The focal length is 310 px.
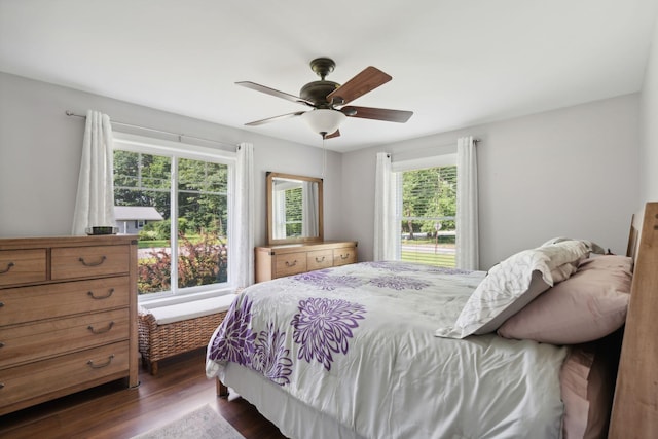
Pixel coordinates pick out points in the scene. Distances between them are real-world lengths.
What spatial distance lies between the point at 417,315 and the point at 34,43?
2.88 metres

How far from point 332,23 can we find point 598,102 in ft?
9.12

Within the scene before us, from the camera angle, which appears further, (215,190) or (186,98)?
(215,190)

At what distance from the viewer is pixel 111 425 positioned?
1.93 metres

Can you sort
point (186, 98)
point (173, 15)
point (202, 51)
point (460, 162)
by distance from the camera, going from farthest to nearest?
1. point (460, 162)
2. point (186, 98)
3. point (202, 51)
4. point (173, 15)

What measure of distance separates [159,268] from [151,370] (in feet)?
3.53

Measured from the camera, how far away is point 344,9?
167 centimetres

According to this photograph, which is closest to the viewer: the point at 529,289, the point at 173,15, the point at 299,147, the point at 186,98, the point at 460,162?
the point at 529,289

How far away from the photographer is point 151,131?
3.13 meters

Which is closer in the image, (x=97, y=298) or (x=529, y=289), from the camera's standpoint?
(x=529, y=289)

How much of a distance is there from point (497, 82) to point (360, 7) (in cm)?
152

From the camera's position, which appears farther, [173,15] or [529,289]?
[173,15]

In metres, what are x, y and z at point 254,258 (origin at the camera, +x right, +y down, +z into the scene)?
(-0.95, 0.50, 3.89)

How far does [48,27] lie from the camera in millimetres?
1814

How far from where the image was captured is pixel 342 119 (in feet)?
7.35

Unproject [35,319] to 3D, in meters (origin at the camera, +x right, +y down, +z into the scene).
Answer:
(-1.92, 0.65, 2.01)

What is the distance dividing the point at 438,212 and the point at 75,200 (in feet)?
13.1

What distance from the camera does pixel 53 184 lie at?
259cm

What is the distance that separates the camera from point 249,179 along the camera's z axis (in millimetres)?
3781

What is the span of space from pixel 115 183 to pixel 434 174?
373 cm

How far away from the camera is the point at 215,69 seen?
91.4 inches

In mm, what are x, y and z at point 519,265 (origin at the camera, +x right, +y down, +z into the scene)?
(720, 175, 1159)

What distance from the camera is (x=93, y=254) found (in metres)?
2.22
